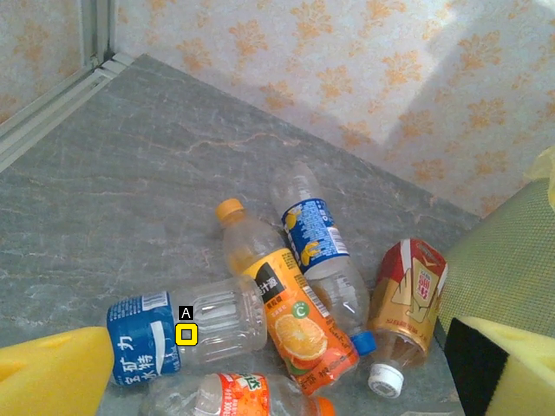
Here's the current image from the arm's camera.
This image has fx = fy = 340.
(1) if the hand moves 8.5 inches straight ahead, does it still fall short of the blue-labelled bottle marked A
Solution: No
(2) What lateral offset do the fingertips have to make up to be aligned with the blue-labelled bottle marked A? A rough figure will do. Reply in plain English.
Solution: 3 inches left, roughly.
